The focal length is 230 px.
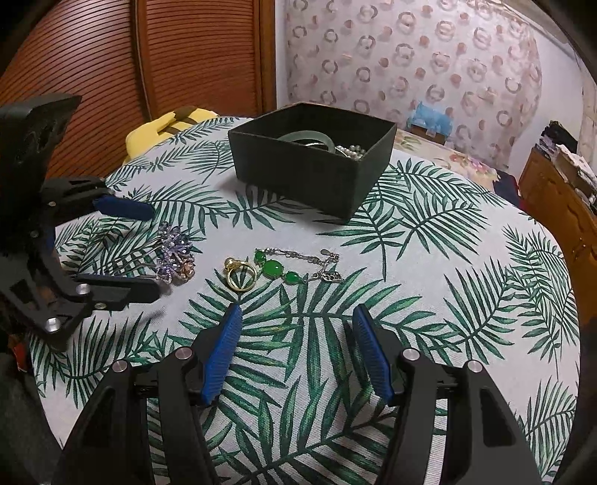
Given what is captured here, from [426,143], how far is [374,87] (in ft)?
3.140

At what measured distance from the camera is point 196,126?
1.246ft

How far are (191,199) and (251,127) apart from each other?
0.096 m

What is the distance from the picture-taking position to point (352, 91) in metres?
1.648

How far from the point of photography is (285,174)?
0.187 m

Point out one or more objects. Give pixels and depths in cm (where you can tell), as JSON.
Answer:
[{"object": "green-stone bracelet", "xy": [273, 268]}, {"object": "open black box", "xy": [310, 175], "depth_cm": 17.3}, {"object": "gold ring", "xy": [241, 274]}, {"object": "pale bangle", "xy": [308, 136]}]

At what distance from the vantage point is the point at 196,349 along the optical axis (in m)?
0.081

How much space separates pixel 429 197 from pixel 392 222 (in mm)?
72

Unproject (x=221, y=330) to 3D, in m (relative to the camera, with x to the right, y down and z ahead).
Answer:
(-0.033, 0.035, 0.093)

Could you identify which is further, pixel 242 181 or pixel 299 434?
pixel 242 181

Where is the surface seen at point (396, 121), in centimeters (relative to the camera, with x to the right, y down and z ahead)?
(87.2, -114.0, 164.7)

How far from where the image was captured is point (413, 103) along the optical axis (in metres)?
1.458

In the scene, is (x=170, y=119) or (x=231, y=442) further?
(x=170, y=119)

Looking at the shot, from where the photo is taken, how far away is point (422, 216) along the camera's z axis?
0.627 feet

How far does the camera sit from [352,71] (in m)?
1.503

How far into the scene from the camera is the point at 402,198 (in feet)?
0.686

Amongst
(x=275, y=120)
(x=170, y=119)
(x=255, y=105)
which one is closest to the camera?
(x=275, y=120)

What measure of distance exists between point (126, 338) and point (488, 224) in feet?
1.131
